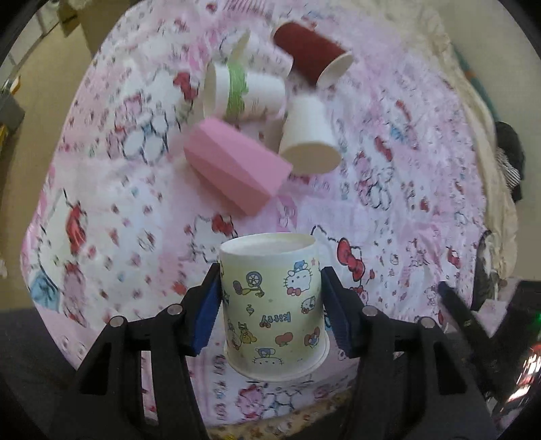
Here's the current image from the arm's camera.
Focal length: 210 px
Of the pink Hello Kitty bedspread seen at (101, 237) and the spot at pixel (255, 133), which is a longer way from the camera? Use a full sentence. Between the spot at pixel (255, 133) and the pink Hello Kitty bedspread seen at (101, 237), the one that lies farther from the camera is the spot at pixel (255, 133).
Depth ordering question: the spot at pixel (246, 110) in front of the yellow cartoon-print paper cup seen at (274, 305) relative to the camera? No
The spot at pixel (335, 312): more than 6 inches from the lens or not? No
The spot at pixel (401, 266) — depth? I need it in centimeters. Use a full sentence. In camera coordinates, the spot at pixel (401, 266) has a depth of 28.3 centimeters.
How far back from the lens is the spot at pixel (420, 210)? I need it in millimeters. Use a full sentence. Seen from the camera, the spot at pixel (420, 210) lies at a depth of 326 millimeters.
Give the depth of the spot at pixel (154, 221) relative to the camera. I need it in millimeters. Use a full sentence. The spot at pixel (154, 221) has a depth from the camera of 182 millimeters.
